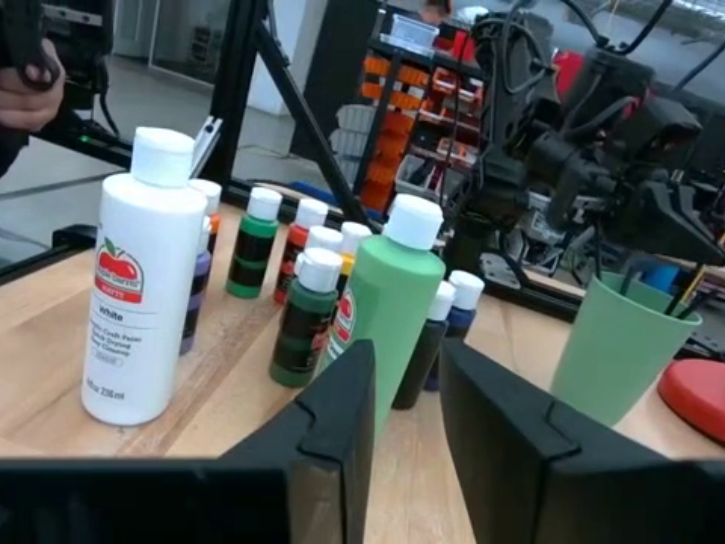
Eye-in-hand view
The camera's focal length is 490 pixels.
If someone behind the camera can't find the tall green paint bottle at (396, 272), should I say check to the left or right of the white cap at (162, 163)?
A) left
B) right
Answer:
B
When passing the white bottle at (151, 209) over to the tall green paint bottle at (396, 272), does the object travel leftward in the photo?
A) yes
B) no
Answer:
B
If the camera had to dodge the white cap at (162, 163), which way should it dodge, right or left?
A) left
B) right
Answer:
B
